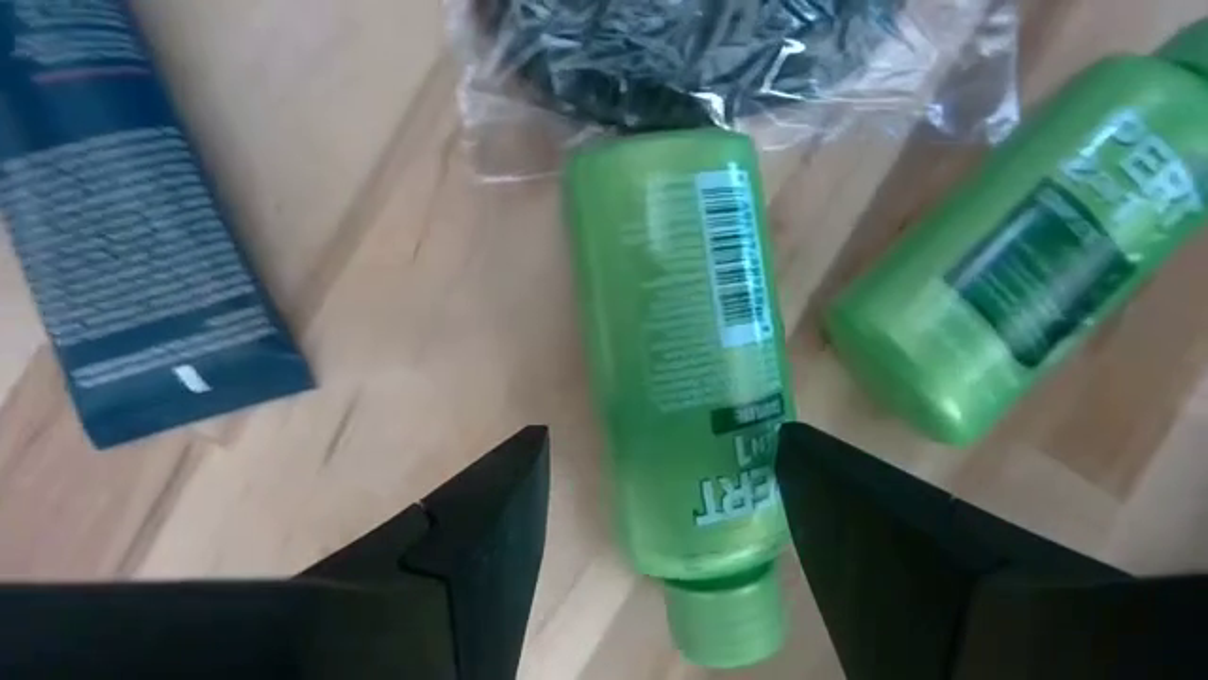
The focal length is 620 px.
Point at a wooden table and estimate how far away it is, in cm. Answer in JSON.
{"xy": [378, 246], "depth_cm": 13.0}
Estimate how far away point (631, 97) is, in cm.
12.7
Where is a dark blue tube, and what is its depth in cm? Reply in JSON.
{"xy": [131, 208], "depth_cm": 11.4}
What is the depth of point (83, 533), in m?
0.13
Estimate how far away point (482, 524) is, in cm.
6.9
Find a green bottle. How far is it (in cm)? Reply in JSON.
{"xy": [684, 359], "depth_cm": 11.1}
